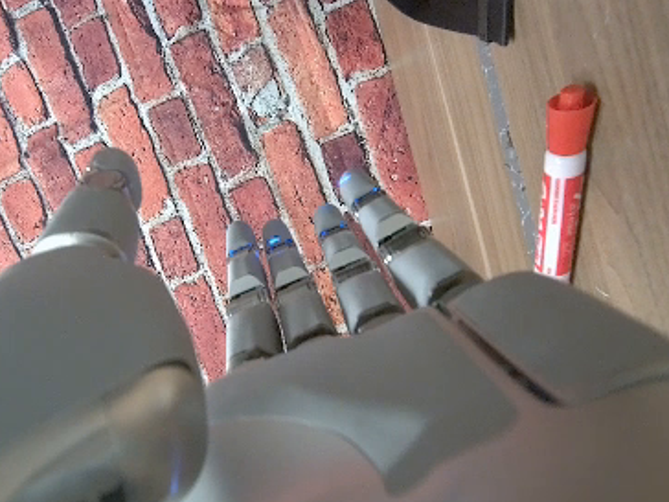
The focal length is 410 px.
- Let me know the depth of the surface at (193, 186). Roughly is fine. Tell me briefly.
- About 22 inches.
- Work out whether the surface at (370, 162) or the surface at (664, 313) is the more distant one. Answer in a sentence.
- The more distant is the surface at (370, 162).
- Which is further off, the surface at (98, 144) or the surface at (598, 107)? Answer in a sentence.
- The surface at (98, 144) is the farther one.
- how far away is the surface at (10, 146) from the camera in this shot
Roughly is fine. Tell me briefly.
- Close to 21 inches.
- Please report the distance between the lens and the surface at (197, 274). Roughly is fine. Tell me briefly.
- About 23 inches.
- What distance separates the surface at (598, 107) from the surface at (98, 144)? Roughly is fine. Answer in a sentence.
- It comes to 23 inches.
